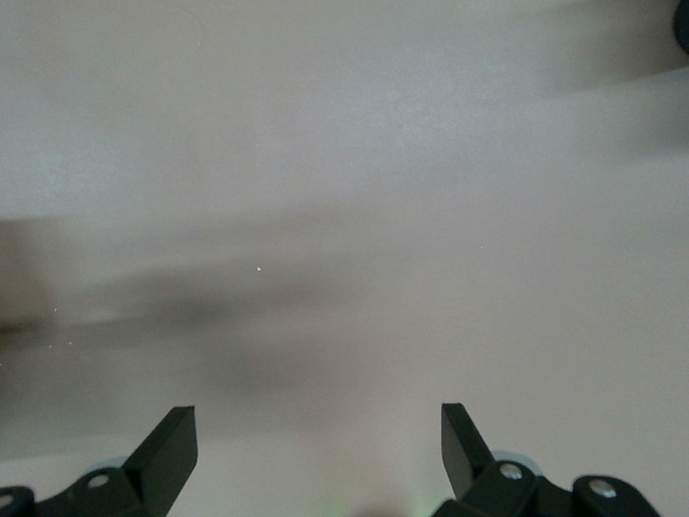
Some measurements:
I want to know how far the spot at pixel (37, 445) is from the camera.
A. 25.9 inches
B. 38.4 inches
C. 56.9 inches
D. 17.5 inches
A
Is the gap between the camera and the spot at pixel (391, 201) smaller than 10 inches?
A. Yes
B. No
B
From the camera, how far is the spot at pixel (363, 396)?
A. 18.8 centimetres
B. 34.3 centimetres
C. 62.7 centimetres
C
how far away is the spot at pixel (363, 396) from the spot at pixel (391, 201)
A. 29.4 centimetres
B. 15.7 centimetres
A
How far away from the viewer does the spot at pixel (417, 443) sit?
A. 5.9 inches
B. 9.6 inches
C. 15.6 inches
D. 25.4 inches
D
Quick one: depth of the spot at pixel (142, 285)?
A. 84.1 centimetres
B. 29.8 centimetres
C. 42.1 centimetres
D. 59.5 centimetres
D
